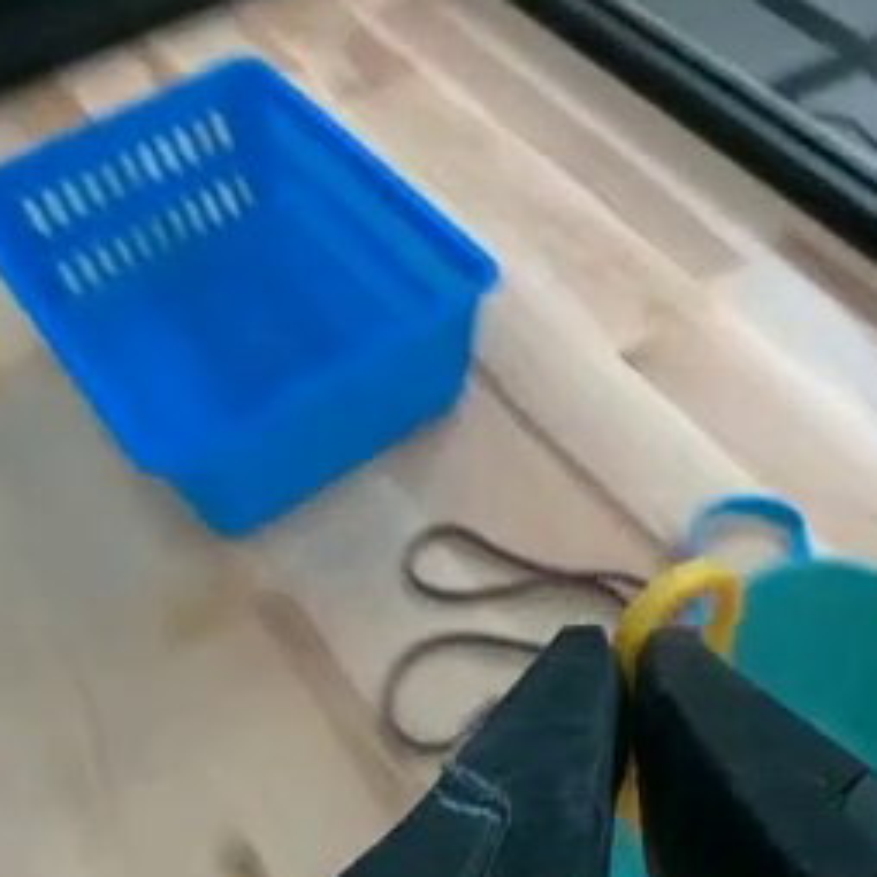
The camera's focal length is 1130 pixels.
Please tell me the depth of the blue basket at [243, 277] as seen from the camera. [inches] 15.8 in from the camera.
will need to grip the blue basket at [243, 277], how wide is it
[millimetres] Close to 116 mm.
